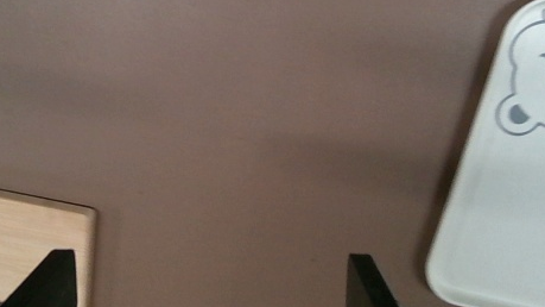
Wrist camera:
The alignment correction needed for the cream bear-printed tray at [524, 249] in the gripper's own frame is 0.25 metres to the right and 0.08 metres down.
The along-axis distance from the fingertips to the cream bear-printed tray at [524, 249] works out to 0.22 metres.
